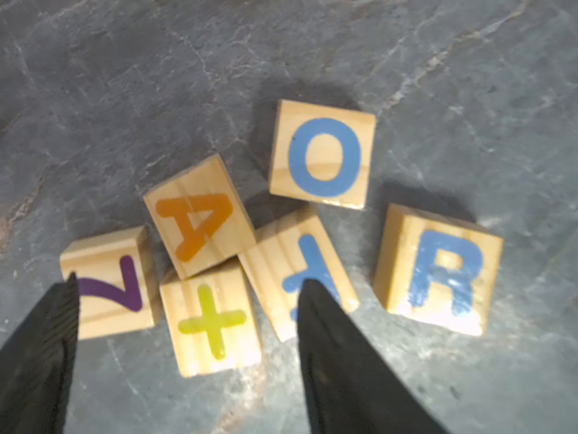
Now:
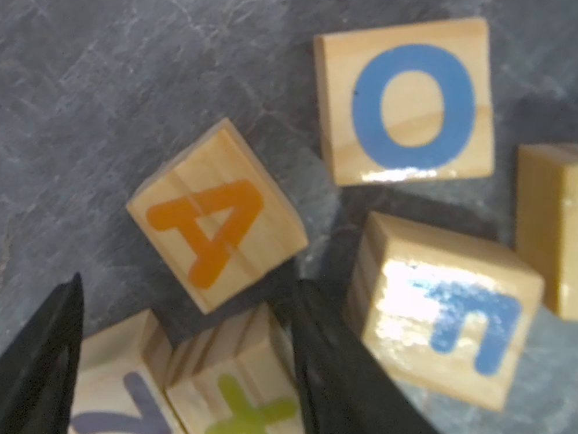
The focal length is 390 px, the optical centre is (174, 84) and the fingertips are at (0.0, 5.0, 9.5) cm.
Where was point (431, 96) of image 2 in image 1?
[336, 152]
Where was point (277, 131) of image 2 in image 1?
[243, 154]
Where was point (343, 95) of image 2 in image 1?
[285, 138]
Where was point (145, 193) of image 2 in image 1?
[157, 190]
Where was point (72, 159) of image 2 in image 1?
[102, 137]
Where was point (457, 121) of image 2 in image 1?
[348, 171]
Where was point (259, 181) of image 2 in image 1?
[232, 197]
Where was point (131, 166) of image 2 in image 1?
[141, 152]
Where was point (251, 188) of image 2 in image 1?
[226, 200]
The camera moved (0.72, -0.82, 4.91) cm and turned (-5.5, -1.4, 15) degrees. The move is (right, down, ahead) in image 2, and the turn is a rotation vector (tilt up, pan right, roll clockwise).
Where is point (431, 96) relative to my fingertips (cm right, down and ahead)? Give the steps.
Same point in image 1: (336, 152)
Lens distortion: small
Without the rotation = (336, 152) rotated by (5.5, 1.4, -15) degrees = (353, 69)
Shift in x = 353 - 431 = -78 px
Pixels from centre = 353 - 174 = 179 px
Depth = (focal length * move right - pixels from centre * move ahead) / shift = (390 * 0.72 - 179 * 4.91) / (-78) = (280.8 - 878.89) / (-78) = -598.09 / (-78) = 7.7 cm
Right of the camera = (x - centre x) * depth / focal length = (431 - 174) * 7.7 / 390 = 5.1 cm
Down from the camera = (y - centre y) * depth / focal length = (96 - 84) * 7.7 / 390 = 0.2 cm
From the fingertips = (right, down, depth) - fingertips = (5.1, 0.2, 7.7) - (0.0, 5.0, 9.5) = (5.1, -4.8, -1.8) cm
Between the fingers? no
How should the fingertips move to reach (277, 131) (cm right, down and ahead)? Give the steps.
Same point in image 1: (243, 154)
Lens distortion: small, but non-square pixels can throw off triangulation
Estimated depth: about 9.5 cm
Right of the camera = (x - centre x) * depth / focal length = (277 - 174) * 9.5 / 390 = 2.5 cm
Down from the camera = (y - centre y) * depth / focal length = (131 - 84) * 9.5 / 390 = 1.1 cm
From the fingertips = (right, down, depth) - fingertips = (2.5, 1.1, 9.5) - (0.0, 5.0, 9.5) = (2.5, -3.9, 0.0) cm
Between the fingers? no
